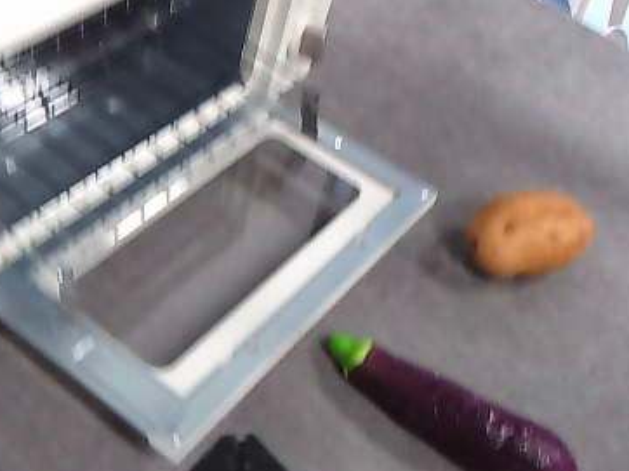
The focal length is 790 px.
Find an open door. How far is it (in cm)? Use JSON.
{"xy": [235, 275], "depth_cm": 55.6}
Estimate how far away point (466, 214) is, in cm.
63.3
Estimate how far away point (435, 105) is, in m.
0.71
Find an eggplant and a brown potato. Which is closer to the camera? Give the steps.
Eggplant: at (461, 417), depth ≈ 47.9 cm
Brown potato: at (530, 233), depth ≈ 56.0 cm
Compare the depths: 47.9 < 56.0
Closer to the camera: eggplant
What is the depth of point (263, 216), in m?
0.59
